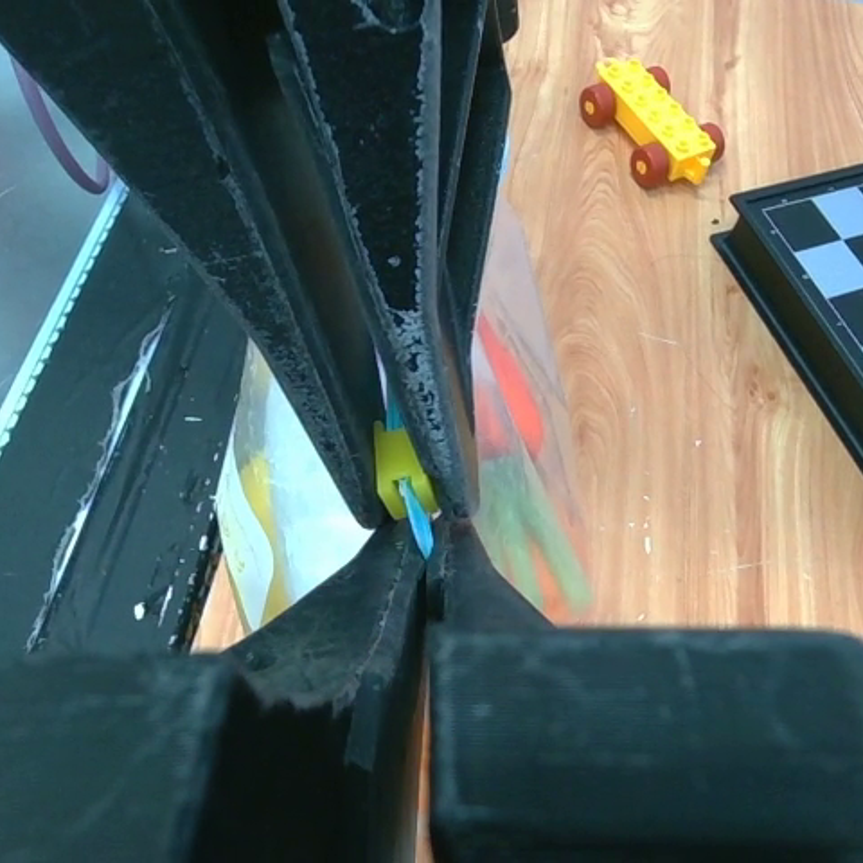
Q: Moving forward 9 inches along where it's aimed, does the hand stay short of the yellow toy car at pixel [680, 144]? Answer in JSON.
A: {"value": true}
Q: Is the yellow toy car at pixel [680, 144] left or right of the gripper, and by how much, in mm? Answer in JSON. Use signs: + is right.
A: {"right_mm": 146}
